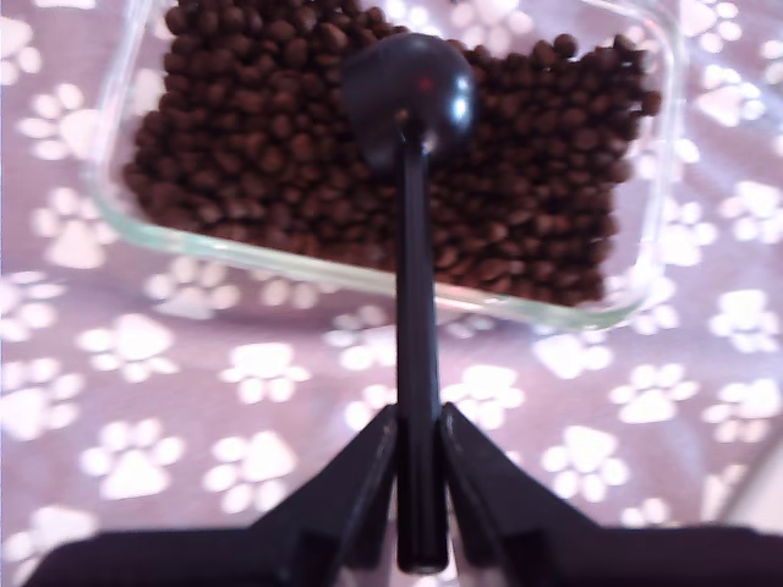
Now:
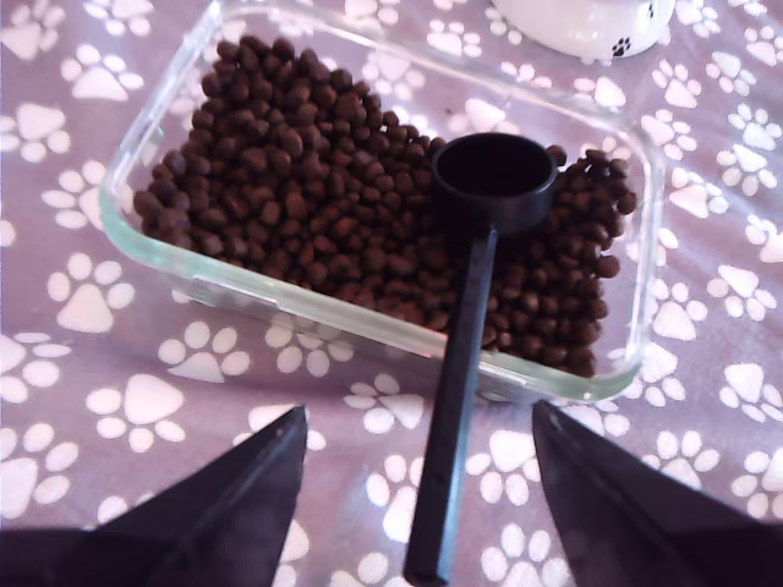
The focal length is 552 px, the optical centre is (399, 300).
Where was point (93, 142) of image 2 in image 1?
[65, 60]
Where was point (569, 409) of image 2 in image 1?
[551, 342]
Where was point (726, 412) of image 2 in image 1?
[714, 342]
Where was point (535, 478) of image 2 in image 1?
[512, 404]
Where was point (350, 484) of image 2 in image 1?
[330, 412]
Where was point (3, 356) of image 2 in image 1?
[2, 299]
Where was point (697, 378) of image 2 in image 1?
[694, 305]
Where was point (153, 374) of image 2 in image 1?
[144, 313]
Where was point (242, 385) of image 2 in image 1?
[229, 322]
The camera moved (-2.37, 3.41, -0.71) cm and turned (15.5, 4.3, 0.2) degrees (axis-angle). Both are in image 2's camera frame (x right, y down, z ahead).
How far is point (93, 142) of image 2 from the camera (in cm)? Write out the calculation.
In image 1: (65, 60)
Lens distortion: small
Without the rotation = (65, 60) rotated by (-15.5, -4.3, -0.2) degrees = (34, 217)
Parallax in y = 217 - 142 = 75 px
Pixels from centre = 217 - 300 = -83 px
Depth = (focal length · move down - pixels from centre · move ahead) / parallax = (552 · 3.41 - (-83) · (-0.71)) / 75 = (1882.32 - 58.93) / 75 = 1823.39 / 75 = 24.3 cm
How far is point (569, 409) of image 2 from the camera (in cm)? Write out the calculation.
In image 1: (551, 342)
Lens distortion: small
Without the rotation = (551, 342) rotated by (-15.5, -4.3, -0.2) degrees = (515, 497)
Parallax in y = 497 - 409 = 88 px
Pixels from centre = 497 - 300 = 197 px
Depth = (focal length · move down - pixels from centre · move ahead) / parallax = (552 · 3.41 - 197 · (-0.71)) / 88 = (1882.32 - (-139.87)) / 88 = 2022.19 / 88 = 23.0 cm
